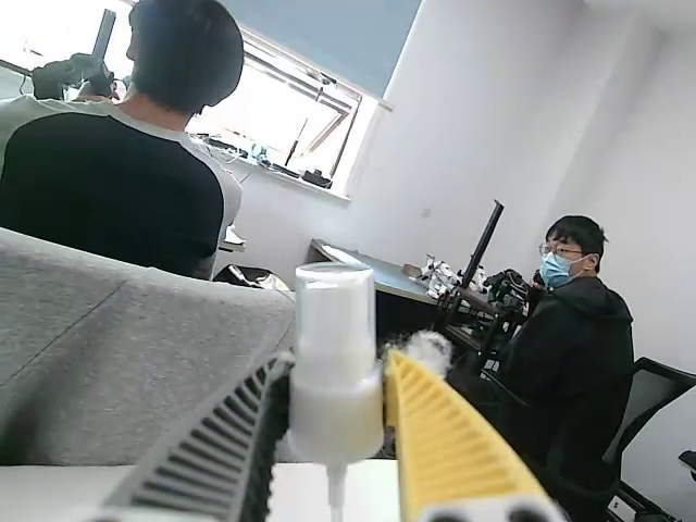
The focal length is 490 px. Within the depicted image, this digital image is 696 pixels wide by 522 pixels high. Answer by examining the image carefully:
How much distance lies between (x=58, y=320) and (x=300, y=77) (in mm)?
2431

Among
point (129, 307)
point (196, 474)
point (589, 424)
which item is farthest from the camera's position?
point (589, 424)

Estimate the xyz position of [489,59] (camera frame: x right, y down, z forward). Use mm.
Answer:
(876, -1267, 3064)

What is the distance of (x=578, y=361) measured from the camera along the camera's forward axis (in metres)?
1.560

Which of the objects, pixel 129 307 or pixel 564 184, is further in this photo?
pixel 564 184

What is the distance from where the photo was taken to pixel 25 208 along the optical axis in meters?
0.718

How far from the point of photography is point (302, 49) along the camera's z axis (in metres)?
2.496

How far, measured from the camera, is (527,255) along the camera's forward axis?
324.9cm

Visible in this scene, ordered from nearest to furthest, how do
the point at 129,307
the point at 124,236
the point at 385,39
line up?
the point at 129,307 < the point at 124,236 < the point at 385,39

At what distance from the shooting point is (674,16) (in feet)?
9.109

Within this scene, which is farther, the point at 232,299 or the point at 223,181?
the point at 223,181

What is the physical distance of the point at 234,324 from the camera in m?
0.565

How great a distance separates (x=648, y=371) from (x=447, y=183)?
5.788ft

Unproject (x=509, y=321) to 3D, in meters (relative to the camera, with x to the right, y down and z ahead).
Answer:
(0.673, 0.244, 2.062)

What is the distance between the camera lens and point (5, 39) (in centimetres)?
199.8

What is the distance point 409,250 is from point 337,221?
54.9 cm

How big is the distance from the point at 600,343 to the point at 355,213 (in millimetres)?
1763

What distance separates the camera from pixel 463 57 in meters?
2.984

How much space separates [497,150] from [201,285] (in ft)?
10.116

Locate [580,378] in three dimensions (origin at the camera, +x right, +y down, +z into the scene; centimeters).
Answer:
(73.1, 36.7, 155.9)

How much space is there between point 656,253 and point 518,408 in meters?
1.542

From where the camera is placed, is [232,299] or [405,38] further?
[405,38]

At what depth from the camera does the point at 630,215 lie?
2.798 meters
